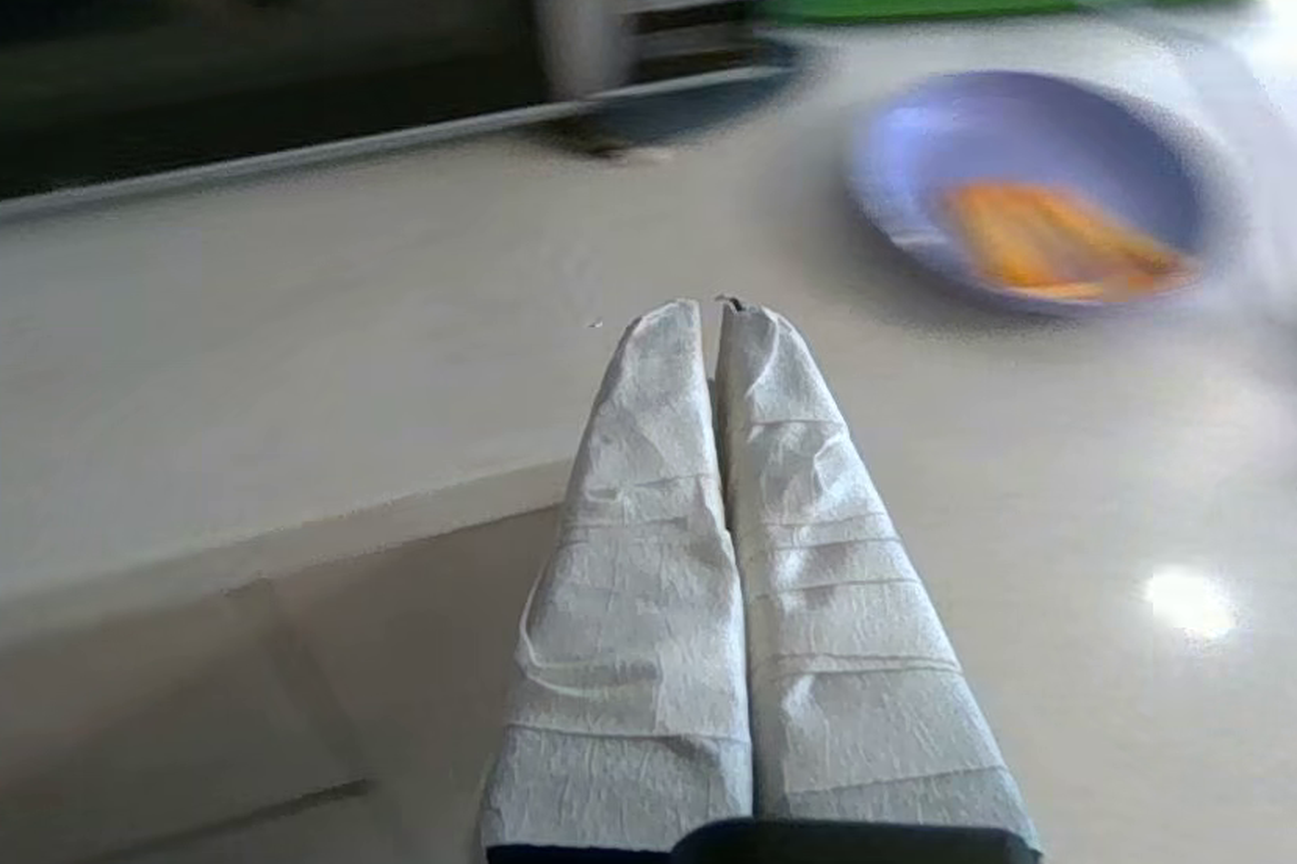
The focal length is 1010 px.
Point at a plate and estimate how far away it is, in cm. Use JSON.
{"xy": [969, 133], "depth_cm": 61.7}
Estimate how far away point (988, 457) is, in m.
0.476
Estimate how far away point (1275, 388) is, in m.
0.499
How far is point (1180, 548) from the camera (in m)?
0.445
